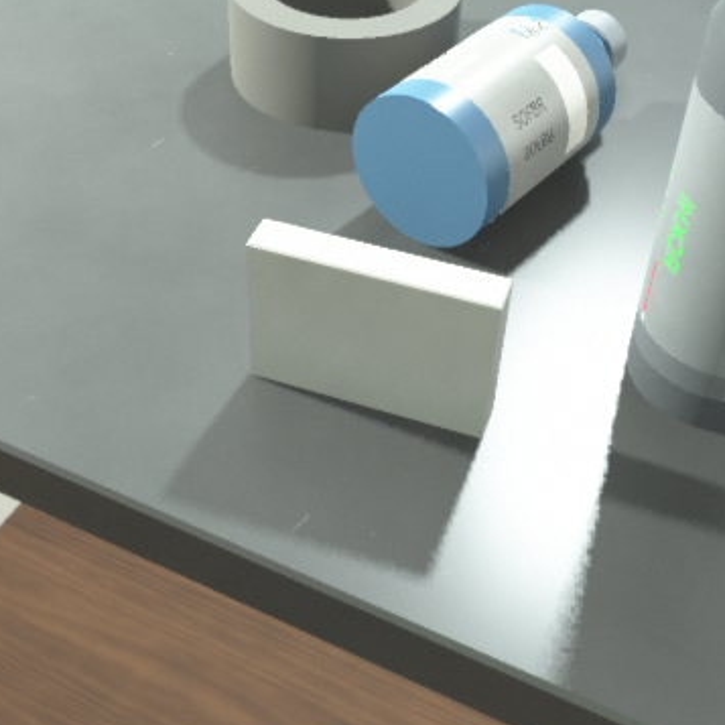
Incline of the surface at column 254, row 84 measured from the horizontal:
90 deg
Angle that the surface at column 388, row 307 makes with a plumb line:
0 deg
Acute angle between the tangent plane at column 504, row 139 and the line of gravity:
35 deg
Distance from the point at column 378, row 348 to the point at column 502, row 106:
118 mm
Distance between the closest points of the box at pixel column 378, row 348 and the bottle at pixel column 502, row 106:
70 mm
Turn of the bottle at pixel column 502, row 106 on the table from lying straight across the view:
51 deg
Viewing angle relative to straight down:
46 deg
